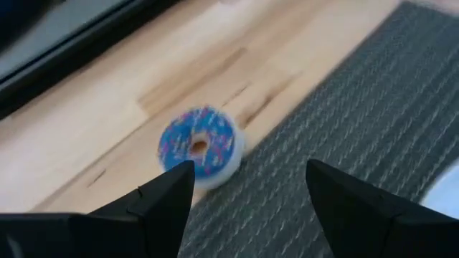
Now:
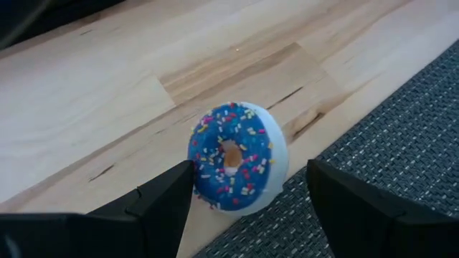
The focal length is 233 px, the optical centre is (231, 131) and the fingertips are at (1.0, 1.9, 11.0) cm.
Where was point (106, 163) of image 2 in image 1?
[99, 171]
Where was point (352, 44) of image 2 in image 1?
[292, 38]
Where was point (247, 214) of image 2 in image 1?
[215, 187]
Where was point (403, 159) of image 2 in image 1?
[344, 127]
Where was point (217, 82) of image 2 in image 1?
[181, 92]
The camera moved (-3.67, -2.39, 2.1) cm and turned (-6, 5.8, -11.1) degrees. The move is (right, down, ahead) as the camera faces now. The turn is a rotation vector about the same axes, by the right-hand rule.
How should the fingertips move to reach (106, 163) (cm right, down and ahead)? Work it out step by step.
Match in image 1: (99, 171)
Lens distortion: small
Without the rotation = (99, 171) rotated by (6, -5.8, 11.1) degrees = (64, 118)
Parallax in y = 118 - 163 = -45 px
Pixels from centre = 118 - 131 = -13 px
Depth = (focal length × move down - pixels from centre × move ahead) / parallax = (233 × (-2.39) - (-13) × 2.1) / (-45) = (-556.87 - (-27.3)) / (-45) = -529.57 / (-45) = 11.8 cm
Right of the camera = (x - centre x) × depth / focal length = (106 - 231) × 11.8 / 233 = -6.3 cm
Down from the camera = (y - centre y) × depth / focal length = (163 - 131) × 11.8 / 233 = 1.6 cm
From the fingertips = (right, down, depth) - fingertips = (-6.3, 1.6, 11.8) - (1.0, 1.9, 11.0) = (-7.3, -0.3, 0.8) cm
Between the fingers? no
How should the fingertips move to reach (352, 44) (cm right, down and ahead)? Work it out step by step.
Match in image 1: (292, 38)
Lens distortion: small
Without the rotation = (292, 38) rotated by (6, -5.8, 11.1) degrees = (289, 23)
Parallax in x = 289 - 352 = -63 px
Pixels from centre = 289 - 231 = 58 px
Depth = (focal length × move right - pixels from centre × move ahead) / parallax = (233 × (-3.67) - 58 × 2.1) / (-63) = (-855.11 - 121.8) / (-63) = -976.91 / (-63) = 15.5 cm
Right of the camera ≈ 8.2 cm
Down from the camera ≈ -5.8 cm
From the fingertips = (right, down, depth) - fingertips = (8.2, -5.8, 15.5) - (1.0, 1.9, 11.0) = (7.2, -7.7, 4.5) cm
Between the fingers? no
